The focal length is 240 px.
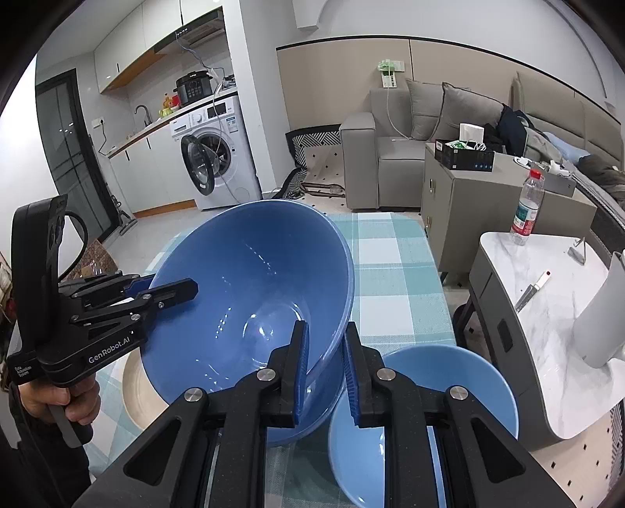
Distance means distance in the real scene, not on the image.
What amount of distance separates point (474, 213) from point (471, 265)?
22.3cm

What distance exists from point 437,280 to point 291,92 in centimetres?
194.2

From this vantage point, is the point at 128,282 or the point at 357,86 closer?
the point at 128,282

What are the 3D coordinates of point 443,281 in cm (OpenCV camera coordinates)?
(51.4, 5.0, 93.8)

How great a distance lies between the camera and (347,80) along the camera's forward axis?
1.416 m

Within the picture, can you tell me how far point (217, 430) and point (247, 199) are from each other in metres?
1.809

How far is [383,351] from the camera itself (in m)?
0.299

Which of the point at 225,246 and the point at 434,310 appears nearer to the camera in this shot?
the point at 225,246

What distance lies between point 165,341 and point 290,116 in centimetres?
207.5

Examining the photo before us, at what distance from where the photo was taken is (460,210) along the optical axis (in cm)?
63.7

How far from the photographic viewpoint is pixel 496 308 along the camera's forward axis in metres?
0.477

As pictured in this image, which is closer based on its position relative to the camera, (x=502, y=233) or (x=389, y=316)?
(x=389, y=316)

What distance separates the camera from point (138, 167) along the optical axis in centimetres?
166.2

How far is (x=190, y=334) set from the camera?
0.174m

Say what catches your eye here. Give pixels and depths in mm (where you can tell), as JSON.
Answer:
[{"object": "bowl", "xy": [250, 297], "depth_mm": 212}, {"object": "white marble side table", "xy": [547, 313]}, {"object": "water bottle", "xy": [527, 211]}, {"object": "washing machine", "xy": [211, 152], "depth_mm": 1330}]

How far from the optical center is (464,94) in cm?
89.9

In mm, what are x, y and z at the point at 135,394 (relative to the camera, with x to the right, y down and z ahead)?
(-297, 197, 250)

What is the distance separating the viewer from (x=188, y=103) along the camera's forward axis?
124.1cm
